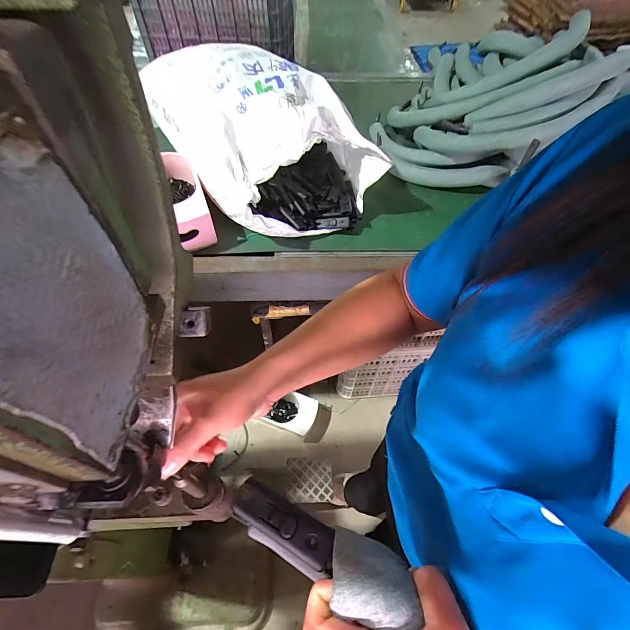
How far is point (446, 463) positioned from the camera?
24.6 centimetres

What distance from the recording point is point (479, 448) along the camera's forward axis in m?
0.218

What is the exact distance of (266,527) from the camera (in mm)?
251

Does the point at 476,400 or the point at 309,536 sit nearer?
the point at 476,400

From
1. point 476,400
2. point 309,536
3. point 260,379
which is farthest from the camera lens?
point 260,379

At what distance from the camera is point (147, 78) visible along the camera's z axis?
38.89 inches

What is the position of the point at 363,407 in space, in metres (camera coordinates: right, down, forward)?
(0.201, 0.379, 1.393)

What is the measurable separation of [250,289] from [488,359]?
0.619 meters

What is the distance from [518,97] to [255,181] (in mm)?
687

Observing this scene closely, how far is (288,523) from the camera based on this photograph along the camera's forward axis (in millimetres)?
248

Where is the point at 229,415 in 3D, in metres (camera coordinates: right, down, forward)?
(-0.076, 0.089, 0.300)

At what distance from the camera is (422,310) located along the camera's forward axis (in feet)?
1.231

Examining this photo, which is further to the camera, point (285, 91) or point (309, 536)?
point (285, 91)

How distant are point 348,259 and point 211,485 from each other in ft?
1.754

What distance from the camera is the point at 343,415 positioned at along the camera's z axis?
54.22 inches

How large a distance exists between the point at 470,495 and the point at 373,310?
0.656 ft

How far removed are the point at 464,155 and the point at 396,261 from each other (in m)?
0.405

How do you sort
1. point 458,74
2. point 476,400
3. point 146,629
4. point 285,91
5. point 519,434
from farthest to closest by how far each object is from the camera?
point 458,74
point 146,629
point 285,91
point 476,400
point 519,434

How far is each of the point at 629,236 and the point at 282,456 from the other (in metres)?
1.280

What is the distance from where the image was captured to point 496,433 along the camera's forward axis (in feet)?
0.680

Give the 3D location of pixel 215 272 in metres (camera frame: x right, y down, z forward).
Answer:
(-0.213, -0.091, 0.728)

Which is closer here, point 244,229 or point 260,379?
point 260,379

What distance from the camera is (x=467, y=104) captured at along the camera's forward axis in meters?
0.946
